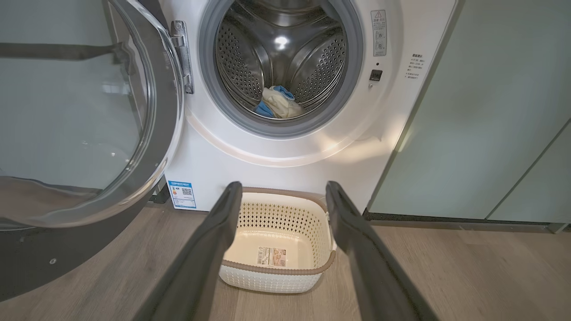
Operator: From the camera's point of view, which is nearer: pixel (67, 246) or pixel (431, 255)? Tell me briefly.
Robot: It's pixel (67, 246).
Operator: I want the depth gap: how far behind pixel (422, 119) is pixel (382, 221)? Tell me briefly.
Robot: Something like 26 centimetres.
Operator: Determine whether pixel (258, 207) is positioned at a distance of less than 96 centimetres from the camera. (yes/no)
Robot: yes
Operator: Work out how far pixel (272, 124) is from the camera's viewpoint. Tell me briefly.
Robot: Estimated at 54 centimetres.
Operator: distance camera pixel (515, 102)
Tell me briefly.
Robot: 46 centimetres or so.
